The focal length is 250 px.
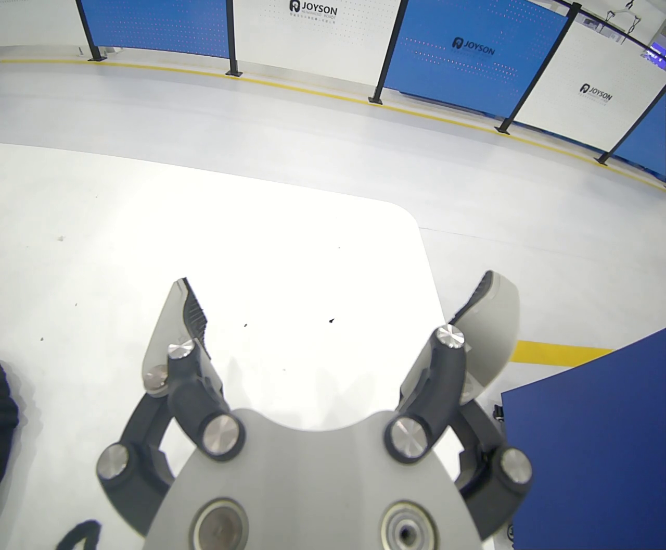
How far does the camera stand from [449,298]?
3.717 ft

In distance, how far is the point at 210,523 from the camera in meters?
0.045

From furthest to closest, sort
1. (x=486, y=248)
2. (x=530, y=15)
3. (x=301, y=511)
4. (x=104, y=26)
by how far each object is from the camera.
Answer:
(x=104, y=26)
(x=530, y=15)
(x=486, y=248)
(x=301, y=511)

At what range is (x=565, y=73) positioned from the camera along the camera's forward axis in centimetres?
213.3

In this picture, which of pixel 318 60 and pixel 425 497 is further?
pixel 318 60

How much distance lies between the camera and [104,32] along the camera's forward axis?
7.188ft

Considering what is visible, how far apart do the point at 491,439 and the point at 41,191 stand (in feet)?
1.763

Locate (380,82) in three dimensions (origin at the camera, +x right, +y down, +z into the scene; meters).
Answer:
(0.582, -1.784, 2.353)

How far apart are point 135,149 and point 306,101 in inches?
58.31

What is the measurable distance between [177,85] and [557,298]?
319.9cm

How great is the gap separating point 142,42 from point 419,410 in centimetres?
360.2

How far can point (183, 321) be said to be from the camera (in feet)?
0.312

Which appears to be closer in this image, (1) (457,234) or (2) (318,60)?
(1) (457,234)

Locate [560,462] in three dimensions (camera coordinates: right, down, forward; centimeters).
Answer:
(62.0, 50.4, 56.4)

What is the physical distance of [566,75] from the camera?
2143 millimetres

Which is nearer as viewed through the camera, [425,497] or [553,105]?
[425,497]

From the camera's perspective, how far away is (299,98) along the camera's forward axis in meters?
2.239

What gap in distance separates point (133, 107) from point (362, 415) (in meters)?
2.500

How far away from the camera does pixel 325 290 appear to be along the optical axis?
303 millimetres

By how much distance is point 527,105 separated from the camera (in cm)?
241.4

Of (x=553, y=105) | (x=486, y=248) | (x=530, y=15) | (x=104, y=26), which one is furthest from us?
(x=553, y=105)

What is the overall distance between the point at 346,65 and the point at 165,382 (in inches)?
116.41

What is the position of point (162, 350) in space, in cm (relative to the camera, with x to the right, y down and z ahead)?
(-5.6, 3.0, 8.7)
